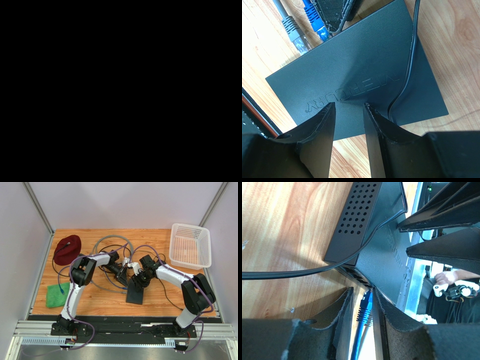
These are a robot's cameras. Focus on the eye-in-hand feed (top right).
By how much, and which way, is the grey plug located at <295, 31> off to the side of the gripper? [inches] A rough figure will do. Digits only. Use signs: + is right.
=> -2
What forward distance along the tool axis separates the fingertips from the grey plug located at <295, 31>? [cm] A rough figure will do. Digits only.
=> 6
